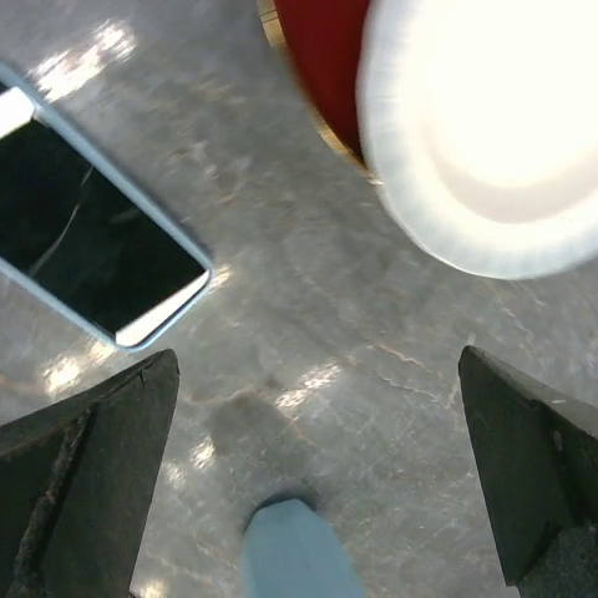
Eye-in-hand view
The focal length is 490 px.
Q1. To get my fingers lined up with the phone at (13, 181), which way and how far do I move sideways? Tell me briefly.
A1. 14.8 cm to the left, more or less.

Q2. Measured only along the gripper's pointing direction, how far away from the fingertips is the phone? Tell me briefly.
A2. That'd be 11.2 cm.

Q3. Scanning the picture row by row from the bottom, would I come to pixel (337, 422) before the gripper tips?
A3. Yes.

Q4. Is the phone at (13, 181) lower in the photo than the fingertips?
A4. No.

